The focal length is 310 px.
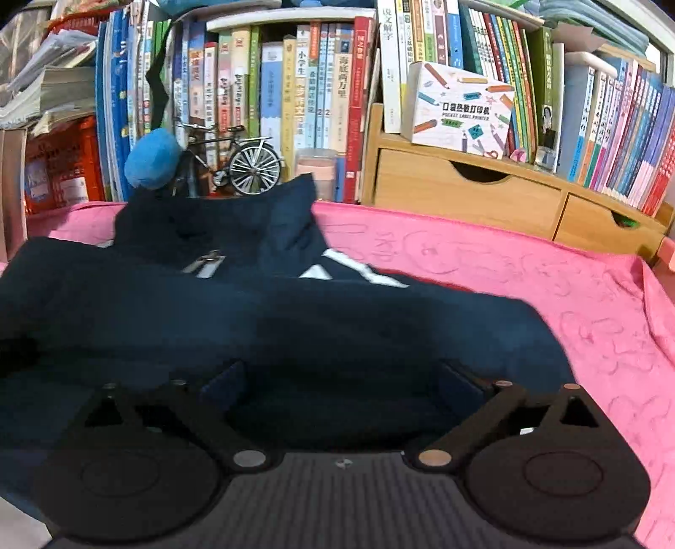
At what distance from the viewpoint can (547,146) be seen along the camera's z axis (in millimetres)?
319

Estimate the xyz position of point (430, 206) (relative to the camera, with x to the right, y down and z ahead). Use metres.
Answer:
(0.095, -0.094, 0.331)

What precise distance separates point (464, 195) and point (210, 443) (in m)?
0.335

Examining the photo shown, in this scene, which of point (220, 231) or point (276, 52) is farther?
point (276, 52)

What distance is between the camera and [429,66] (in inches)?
9.88

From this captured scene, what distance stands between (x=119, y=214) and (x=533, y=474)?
0.986 feet

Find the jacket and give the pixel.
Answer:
[295,321]

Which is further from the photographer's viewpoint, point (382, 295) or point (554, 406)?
point (382, 295)

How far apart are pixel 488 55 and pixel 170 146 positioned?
0.399 meters

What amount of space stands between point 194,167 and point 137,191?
134 millimetres

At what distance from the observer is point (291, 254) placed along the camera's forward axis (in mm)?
199

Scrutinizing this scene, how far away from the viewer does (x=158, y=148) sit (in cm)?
28.8

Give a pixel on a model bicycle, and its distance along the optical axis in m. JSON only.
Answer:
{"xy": [236, 165], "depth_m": 0.347}

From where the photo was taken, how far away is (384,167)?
0.315m

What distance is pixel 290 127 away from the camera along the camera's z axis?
34.1 cm

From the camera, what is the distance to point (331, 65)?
0.291 metres

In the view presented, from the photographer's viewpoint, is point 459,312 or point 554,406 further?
point 459,312

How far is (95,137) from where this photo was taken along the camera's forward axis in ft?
0.935

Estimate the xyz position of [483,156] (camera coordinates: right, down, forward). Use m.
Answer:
(0.155, -0.150, 0.305)
